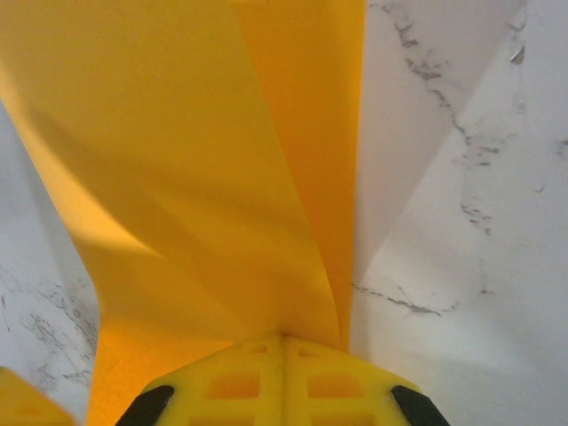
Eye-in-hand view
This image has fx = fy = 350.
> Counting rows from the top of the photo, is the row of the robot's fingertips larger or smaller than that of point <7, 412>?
The row number is smaller for the robot's fingertips.
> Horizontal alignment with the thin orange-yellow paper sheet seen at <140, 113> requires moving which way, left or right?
The thin orange-yellow paper sheet seen at <140, 113>? left.
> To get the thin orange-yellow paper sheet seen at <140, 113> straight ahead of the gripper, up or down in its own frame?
Move up.
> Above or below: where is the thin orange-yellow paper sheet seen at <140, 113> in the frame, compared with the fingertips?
The thin orange-yellow paper sheet seen at <140, 113> appears above the fingertips in the frame.
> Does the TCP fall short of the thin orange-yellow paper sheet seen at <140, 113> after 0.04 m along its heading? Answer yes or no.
No
